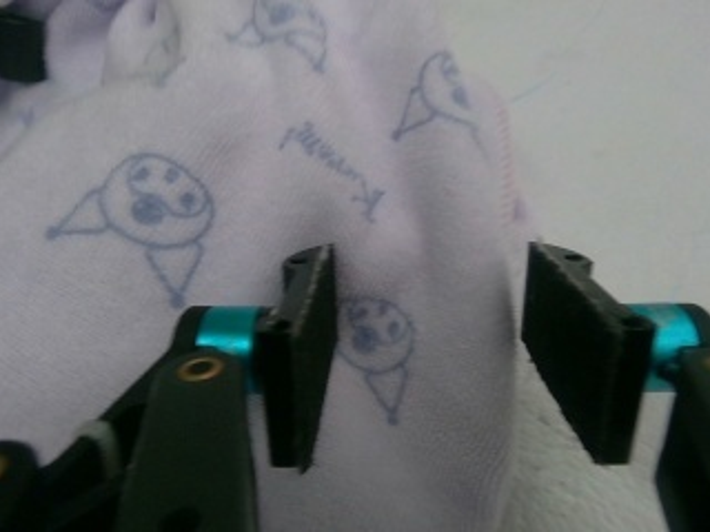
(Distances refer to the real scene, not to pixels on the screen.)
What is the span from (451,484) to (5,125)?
21.3 cm

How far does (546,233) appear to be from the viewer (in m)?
0.15

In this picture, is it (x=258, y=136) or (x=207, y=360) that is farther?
(x=258, y=136)

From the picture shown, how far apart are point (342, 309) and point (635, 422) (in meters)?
0.07

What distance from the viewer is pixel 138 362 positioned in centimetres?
12.1

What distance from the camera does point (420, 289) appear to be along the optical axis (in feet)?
0.36

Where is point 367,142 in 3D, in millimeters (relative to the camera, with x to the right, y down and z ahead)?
(4, -35, 137)

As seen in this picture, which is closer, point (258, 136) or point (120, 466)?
point (120, 466)

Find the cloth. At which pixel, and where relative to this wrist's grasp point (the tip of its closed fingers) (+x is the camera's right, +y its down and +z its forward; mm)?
(134,200), offset (-77, -25, 28)

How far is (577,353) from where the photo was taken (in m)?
0.08

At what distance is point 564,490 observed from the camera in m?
0.11

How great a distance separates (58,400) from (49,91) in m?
0.14

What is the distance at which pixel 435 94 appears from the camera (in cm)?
13.4

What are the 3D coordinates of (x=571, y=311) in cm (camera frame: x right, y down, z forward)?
(3.7, 0.8, 8.0)

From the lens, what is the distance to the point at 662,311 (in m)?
0.08

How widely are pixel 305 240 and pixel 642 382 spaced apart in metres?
0.09

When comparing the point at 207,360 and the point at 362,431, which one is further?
the point at 362,431

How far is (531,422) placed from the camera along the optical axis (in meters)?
0.11
